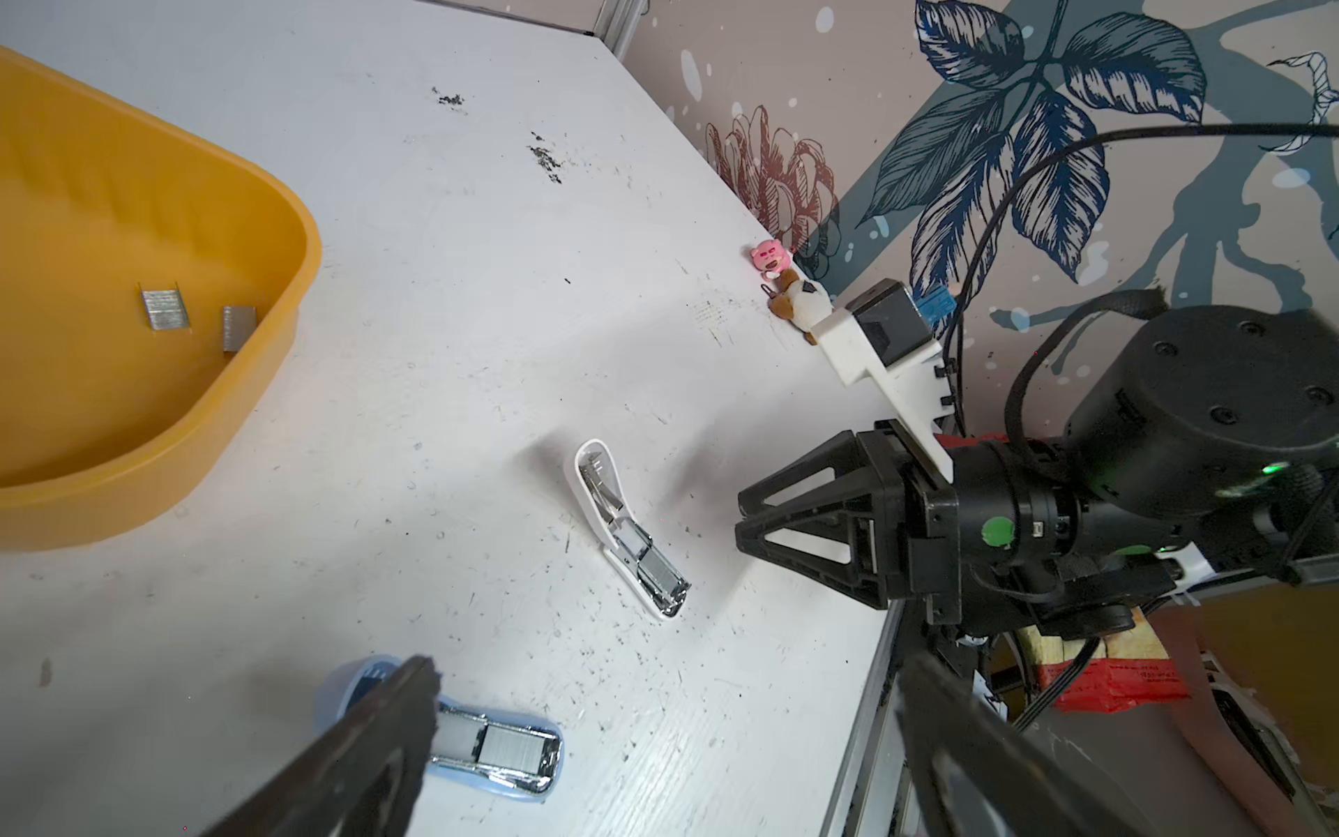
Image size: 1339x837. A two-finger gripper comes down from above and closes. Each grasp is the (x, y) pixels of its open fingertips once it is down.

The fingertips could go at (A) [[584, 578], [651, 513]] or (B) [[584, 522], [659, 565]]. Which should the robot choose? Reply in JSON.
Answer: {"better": "A", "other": "too_narrow"}

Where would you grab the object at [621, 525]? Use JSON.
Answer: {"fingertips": [[597, 570], [643, 516]]}

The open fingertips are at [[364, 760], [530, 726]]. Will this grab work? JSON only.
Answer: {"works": false, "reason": "finger_hits_object"}

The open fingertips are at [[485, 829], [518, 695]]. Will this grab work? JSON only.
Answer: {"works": true}

